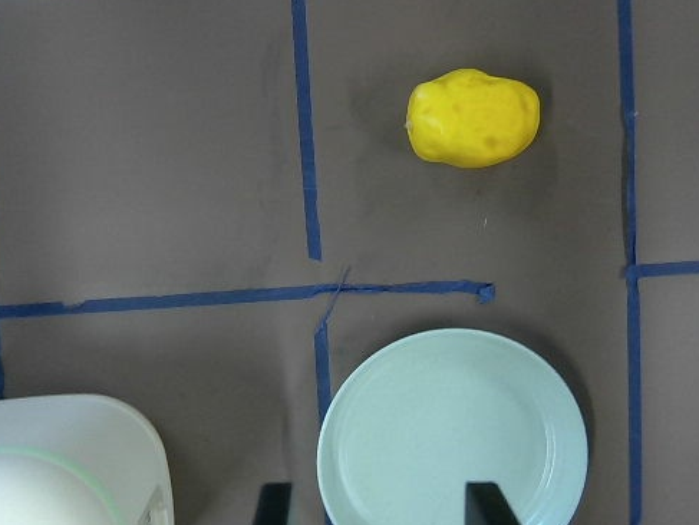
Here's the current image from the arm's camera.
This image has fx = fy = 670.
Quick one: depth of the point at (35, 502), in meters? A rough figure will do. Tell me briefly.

Relative to the camera, the point at (35, 502) sits at a depth of 0.33 m.

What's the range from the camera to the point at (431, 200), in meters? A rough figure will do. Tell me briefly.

Relative to the camera, the point at (431, 200) sits at a depth of 0.50 m.

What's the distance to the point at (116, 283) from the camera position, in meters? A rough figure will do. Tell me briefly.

The point at (116, 283) sits 0.49 m from the camera.

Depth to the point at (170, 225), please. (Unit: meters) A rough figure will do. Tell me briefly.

The point at (170, 225) sits 0.49 m from the camera.

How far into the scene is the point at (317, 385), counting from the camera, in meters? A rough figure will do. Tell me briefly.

From where the picture was taken, the point at (317, 385) is about 0.51 m away.

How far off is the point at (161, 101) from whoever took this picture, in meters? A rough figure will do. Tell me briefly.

The depth of the point at (161, 101) is 0.49 m.

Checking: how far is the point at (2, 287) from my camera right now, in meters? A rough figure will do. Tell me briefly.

The estimated depth of the point at (2, 287) from the camera is 0.49 m.

